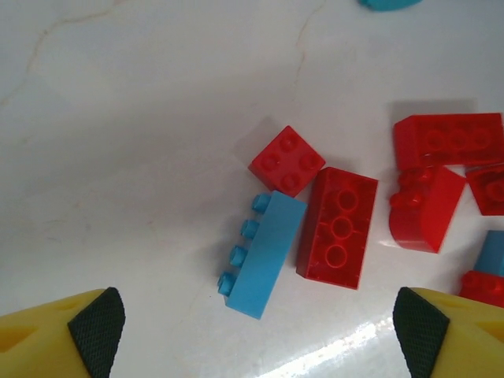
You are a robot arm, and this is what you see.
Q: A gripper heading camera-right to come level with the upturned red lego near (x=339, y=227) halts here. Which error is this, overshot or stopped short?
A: stopped short
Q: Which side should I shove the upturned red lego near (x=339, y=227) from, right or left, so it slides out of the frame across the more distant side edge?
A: right
